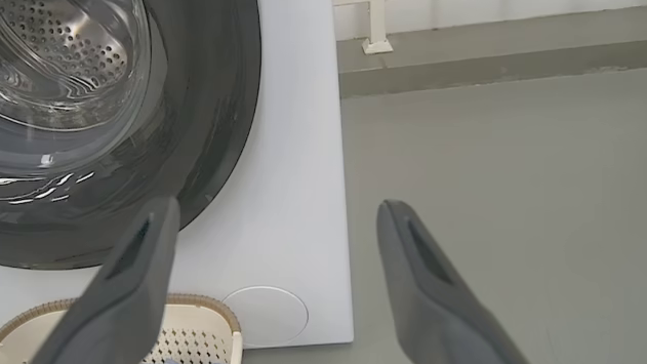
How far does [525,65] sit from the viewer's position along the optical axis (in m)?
1.211

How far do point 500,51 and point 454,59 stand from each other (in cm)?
11.1

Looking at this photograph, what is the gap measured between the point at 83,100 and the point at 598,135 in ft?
2.984

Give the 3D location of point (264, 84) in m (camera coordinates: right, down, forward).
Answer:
(-0.051, -0.084, 0.431)

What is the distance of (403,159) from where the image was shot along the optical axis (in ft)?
3.229

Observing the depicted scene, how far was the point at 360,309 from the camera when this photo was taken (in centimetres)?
69.0

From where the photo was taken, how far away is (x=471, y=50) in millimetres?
1225

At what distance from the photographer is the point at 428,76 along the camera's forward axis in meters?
1.214

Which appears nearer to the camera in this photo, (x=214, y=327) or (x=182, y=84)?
(x=182, y=84)

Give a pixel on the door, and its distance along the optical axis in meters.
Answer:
(221, 19), 0.354 meters

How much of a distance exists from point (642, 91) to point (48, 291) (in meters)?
1.174

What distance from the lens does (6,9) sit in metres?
0.422

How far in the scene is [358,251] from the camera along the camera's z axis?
30.74 inches

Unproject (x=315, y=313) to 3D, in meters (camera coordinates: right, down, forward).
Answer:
(-0.011, 0.147, 0.590)

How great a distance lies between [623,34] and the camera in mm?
1214

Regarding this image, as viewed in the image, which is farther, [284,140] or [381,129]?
[381,129]

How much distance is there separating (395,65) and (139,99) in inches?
34.04

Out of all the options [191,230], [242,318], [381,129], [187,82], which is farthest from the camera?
[381,129]
